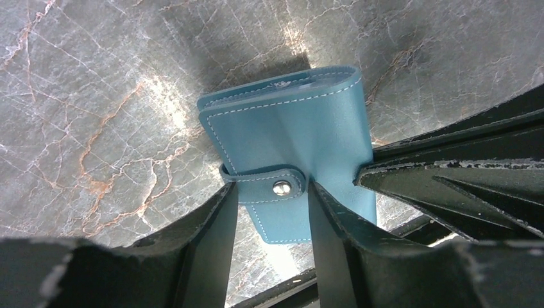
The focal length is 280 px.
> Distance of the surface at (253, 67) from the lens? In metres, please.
0.148
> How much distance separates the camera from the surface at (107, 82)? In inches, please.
5.5
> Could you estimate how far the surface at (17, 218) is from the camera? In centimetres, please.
16.2
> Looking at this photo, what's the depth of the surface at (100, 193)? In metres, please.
0.164
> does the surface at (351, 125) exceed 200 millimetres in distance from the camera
no
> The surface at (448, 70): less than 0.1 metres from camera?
no
